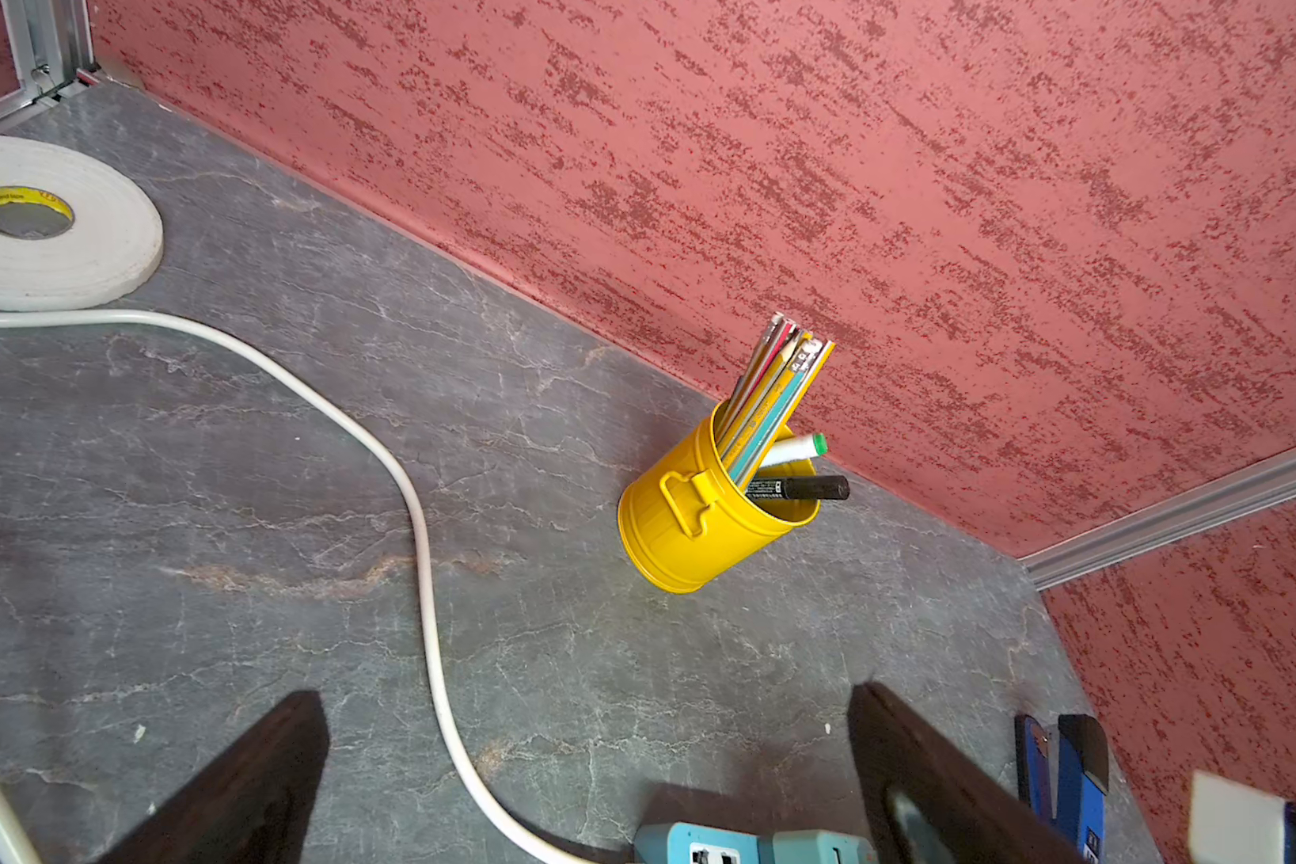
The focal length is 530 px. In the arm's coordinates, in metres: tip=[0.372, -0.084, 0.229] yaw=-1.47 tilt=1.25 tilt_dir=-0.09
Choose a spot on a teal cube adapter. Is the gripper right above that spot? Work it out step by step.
Teal cube adapter: pixel (818, 861)
Spot straight below the gripper: (342, 834)
Gap right in the image ≈ 0.215 m
Gap up in the image ≈ -0.007 m
Image right, in the arm's axes = (cos(yaw), sin(yaw)) = (cos(-1.47), sin(-1.47)) = (0.101, -0.995)
Image up, in the arm's axes = (-sin(yaw), cos(yaw)) = (0.995, 0.101)
Move = gap right × image right + gap up × image up = 0.215 × (0.101, -0.995) + (-0.007) × (0.995, 0.101) = (0.015, -0.215) m
New position = tip + move = (0.372, -0.084) + (0.015, -0.215) = (0.387, -0.299) m
Distance to move = √(0.015² + (-0.215)²) = 0.216 m
Lined up (within 0.02 m)? 0.216 ≥ 0.02, so no
